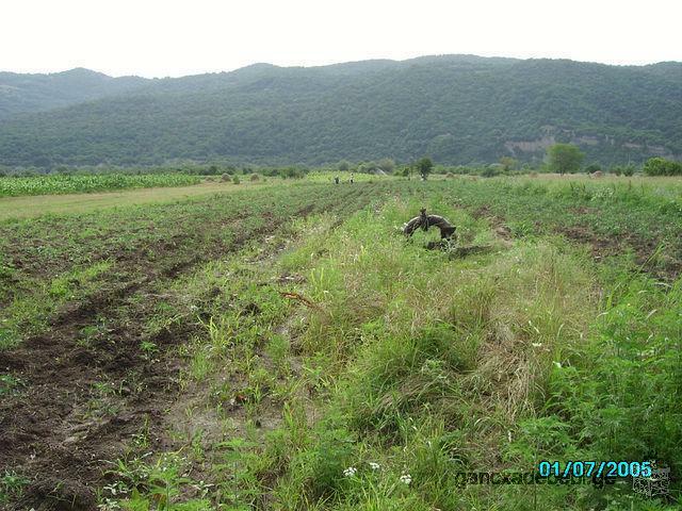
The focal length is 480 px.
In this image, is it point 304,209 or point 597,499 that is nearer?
point 597,499

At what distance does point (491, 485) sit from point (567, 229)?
9256 millimetres

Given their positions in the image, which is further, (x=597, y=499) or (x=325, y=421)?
(x=325, y=421)

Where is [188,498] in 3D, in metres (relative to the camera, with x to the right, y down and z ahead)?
(-0.89, 1.41, 2.80)

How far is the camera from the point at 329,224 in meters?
13.7

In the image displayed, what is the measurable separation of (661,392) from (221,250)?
8717 millimetres

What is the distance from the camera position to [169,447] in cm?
330

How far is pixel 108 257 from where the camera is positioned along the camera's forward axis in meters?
8.90

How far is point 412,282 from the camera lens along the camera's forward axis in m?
5.52

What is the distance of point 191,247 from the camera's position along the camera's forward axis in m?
10.2

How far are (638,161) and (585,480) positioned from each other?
87252 millimetres

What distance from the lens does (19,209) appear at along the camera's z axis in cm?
1800

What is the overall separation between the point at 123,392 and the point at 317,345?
1.80m

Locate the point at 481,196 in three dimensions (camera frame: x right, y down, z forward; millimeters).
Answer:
(5962, -2516, 20484)

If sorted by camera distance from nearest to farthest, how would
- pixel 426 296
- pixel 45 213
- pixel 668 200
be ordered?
pixel 426 296
pixel 668 200
pixel 45 213

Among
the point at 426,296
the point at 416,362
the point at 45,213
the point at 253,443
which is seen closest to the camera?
the point at 253,443

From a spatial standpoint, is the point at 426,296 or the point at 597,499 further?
the point at 426,296

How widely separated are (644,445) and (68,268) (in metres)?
8.29

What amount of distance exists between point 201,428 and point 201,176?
175ft

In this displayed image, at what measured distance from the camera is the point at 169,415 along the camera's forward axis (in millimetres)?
3742

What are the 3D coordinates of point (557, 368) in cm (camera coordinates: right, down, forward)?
(143, 75, 317)

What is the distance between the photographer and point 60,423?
3.48m

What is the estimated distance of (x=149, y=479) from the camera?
2.78 m
